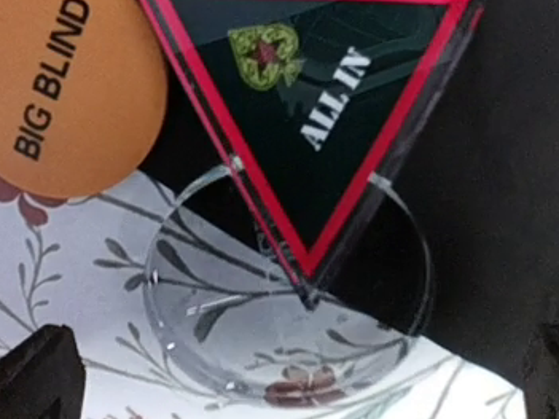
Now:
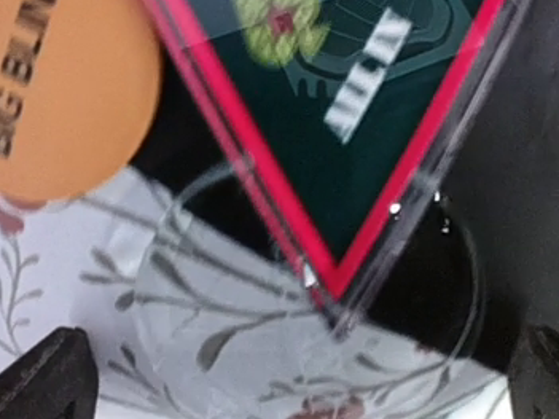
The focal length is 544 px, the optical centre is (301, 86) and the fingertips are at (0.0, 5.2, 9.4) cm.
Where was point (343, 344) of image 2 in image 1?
[316, 320]
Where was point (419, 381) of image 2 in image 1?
[381, 354]
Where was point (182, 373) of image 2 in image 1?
[181, 345]
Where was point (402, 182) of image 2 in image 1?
[363, 182]
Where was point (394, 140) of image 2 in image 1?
[357, 148]
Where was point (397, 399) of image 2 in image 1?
[362, 369]
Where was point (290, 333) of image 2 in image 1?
[272, 310]
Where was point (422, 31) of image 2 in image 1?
[382, 60]
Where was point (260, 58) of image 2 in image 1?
[250, 82]
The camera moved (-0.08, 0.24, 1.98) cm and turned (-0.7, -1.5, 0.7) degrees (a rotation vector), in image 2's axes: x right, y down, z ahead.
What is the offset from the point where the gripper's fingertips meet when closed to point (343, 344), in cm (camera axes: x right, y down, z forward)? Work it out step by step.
In image 1: (316, 320)
Lens distortion: large, but it mostly cancels out here
With the camera's turn undone = (316, 320) rotated by (0.7, 1.5, -0.7) degrees = (333, 312)
Disparity in y = 312 − 344 = -32 px
Pixels from centre = 312 − 86 = 226 px
Depth = (focal length × move down − pixels from centre × move ahead) / disparity = (544 × 0.24 − 226 × 1.98) / (-32) = (130.56 − 447.48) / (-32) = -316.92 / (-32) = 9.9 cm
Right of the camera ≈ 0.8 cm
Down from the camera ≈ 5.1 cm
From the fingertips = (right, down, depth) − fingertips = (0.8, 5.1, 9.9) − (0.0, 5.2, 9.4) = (0.8, -0.1, 0.5) cm
Would closing now pinch that exact spot? maybe
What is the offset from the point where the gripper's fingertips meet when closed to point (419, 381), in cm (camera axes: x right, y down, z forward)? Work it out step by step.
In image 1: (381, 354)
Lens distortion: too large to triangulate
Depth ≈ 9.8 cm
Right of the camera ≈ 2.4 cm
Down from the camera ≈ 6.0 cm
From the fingertips = (right, down, depth) − fingertips = (2.4, 6.0, 9.8) − (0.0, 5.2, 9.4) = (2.4, 0.8, 0.4) cm
Would closing now pinch that exact spot? maybe
